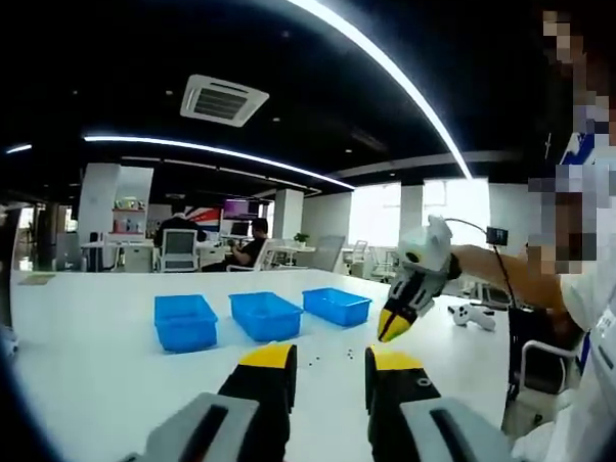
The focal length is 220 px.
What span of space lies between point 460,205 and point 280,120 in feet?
12.612

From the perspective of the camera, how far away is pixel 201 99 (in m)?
1.916

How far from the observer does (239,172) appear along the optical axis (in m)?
4.967

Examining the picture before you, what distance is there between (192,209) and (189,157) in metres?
1.481

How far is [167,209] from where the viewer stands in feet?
15.338

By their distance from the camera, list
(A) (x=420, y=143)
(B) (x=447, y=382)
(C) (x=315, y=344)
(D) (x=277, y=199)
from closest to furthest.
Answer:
(B) (x=447, y=382)
(C) (x=315, y=344)
(A) (x=420, y=143)
(D) (x=277, y=199)

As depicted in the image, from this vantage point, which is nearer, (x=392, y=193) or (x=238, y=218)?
(x=238, y=218)

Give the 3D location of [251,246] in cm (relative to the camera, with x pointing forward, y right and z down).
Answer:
(234.6, -63.1, 16.9)

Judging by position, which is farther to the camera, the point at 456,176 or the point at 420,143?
the point at 456,176

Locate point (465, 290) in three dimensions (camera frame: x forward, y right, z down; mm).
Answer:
(1757, 1626, 596)

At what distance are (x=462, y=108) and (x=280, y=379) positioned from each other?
3.185 meters

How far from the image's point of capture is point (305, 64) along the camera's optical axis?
174.7 cm

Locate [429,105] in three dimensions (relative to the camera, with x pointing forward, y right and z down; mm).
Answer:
(1846, 1300, -1444)

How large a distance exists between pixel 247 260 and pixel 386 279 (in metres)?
2.994

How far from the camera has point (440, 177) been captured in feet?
13.055

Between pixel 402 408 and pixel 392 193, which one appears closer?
pixel 402 408

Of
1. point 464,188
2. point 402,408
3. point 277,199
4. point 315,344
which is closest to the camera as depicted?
point 402,408

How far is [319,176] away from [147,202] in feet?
12.050

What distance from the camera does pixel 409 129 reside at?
2802 millimetres

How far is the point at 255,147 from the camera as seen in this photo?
3772 mm

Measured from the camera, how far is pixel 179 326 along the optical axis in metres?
0.296

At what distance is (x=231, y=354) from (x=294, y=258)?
4219 mm

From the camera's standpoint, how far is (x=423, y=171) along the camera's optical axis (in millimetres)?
4177
